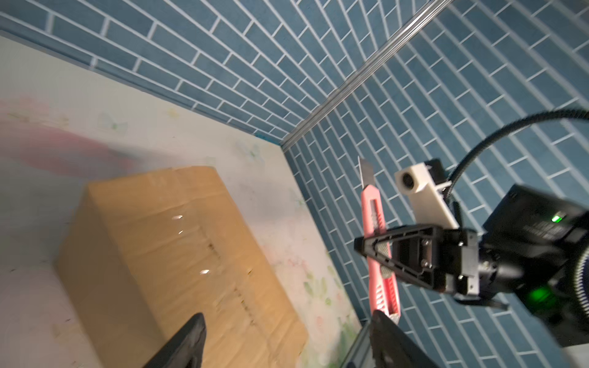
Distance, pixel (271, 284) to pixel (144, 284)?
Options: 13 centimeters | 7 centimeters
Answer: 13 centimeters
Please tell me the depth of pixel (271, 284) as seen from the camera.
Options: 41 centimeters | 14 centimeters | 24 centimeters
Answer: 24 centimeters
Compare the depth of pixel (144, 284) and pixel (333, 250). Which is farther?
Options: pixel (144, 284) | pixel (333, 250)
Answer: pixel (333, 250)
